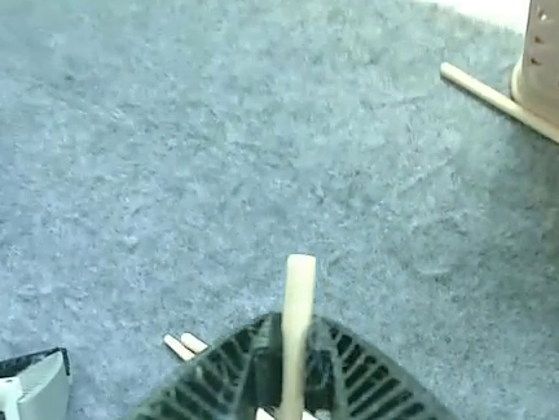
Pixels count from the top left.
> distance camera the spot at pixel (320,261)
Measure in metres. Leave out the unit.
0.271
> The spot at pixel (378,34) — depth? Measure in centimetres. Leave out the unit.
29.9
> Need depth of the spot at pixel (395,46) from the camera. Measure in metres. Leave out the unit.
0.294
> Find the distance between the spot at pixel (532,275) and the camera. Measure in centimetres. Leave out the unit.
24.1
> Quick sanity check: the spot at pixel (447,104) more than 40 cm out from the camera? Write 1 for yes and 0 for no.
0
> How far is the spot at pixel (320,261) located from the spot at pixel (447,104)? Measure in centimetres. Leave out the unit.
9.7
